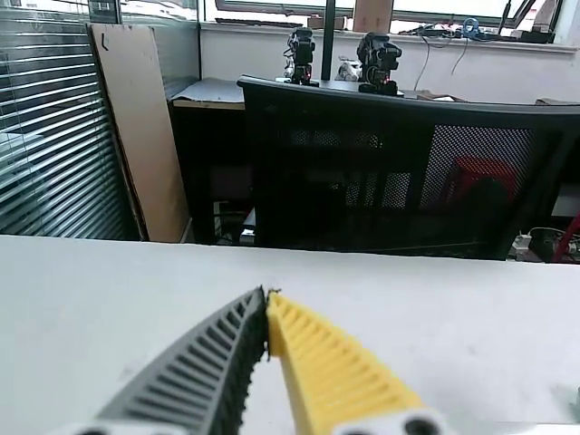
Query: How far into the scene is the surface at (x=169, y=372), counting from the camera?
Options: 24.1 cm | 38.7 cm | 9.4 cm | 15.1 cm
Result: 9.4 cm
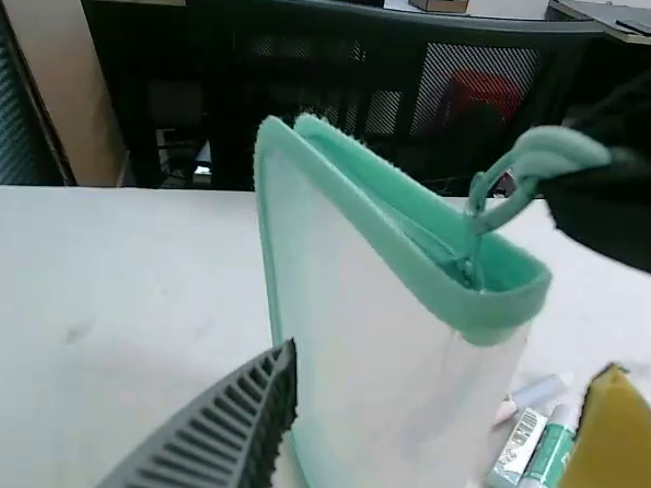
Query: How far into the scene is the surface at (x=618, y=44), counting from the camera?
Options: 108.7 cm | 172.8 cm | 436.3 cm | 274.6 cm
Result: 172.8 cm
